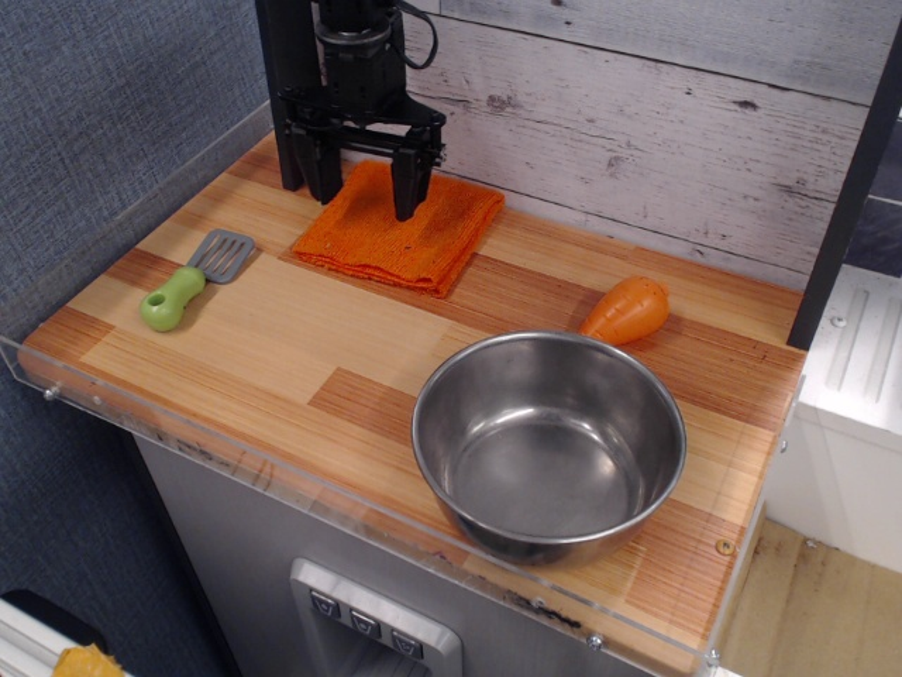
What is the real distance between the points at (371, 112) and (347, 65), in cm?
2.8
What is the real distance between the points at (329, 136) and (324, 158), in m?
0.019
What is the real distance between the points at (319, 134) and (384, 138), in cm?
4.1
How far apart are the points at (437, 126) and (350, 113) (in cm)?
5.1
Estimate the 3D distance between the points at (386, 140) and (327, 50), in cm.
6.4
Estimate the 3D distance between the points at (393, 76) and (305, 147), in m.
0.067
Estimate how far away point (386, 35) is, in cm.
45.3
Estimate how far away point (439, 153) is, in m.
0.483
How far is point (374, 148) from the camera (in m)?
0.497
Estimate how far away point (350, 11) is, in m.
0.439
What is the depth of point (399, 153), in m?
0.480
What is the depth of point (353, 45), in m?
0.443
